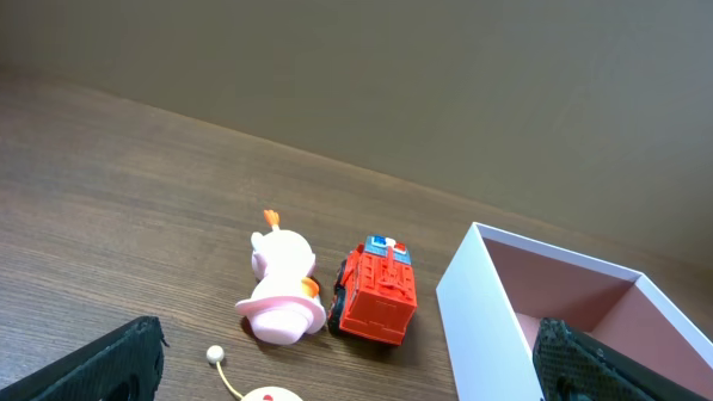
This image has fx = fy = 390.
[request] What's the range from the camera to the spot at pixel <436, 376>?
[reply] 31.8 cm
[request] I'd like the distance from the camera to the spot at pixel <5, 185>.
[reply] 34.7 cm
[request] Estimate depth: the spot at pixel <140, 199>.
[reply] 39.1 cm
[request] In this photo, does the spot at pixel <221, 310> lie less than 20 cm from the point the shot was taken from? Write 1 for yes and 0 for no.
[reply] 0
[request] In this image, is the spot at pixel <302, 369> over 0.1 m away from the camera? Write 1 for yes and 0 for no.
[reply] 1
